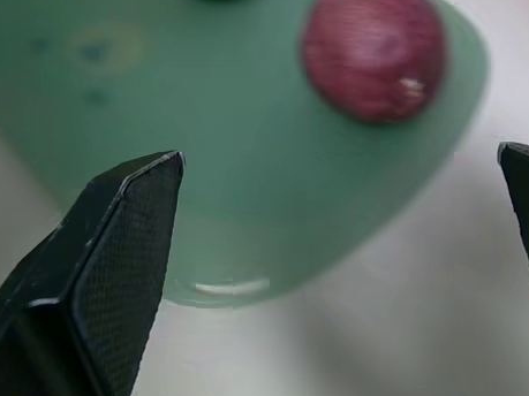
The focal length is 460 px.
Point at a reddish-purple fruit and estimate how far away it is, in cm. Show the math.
Position in the image: (373, 58)
Opposite edges: (309, 22), (443, 70)
Size in pixels = sqrt((443 - 309)**2 + (70 - 22)**2) = 142 px
Physical size ~ 5.5 cm
Distance = focal length * physical size / size in pixels = 460 * 5.5 / 142 = 17.8 cm
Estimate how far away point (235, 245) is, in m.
0.167
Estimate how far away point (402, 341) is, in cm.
14.8
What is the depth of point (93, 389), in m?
0.061
